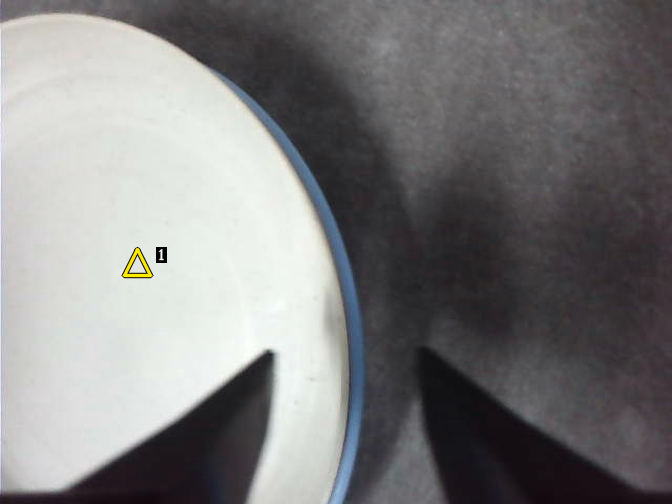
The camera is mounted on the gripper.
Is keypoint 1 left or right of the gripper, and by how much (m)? left 0.074 m
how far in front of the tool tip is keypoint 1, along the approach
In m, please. 0.051 m
